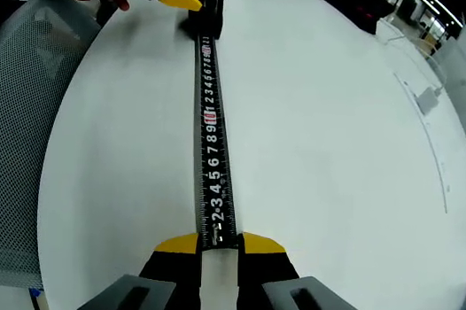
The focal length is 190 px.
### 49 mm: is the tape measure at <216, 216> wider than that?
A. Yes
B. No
B.

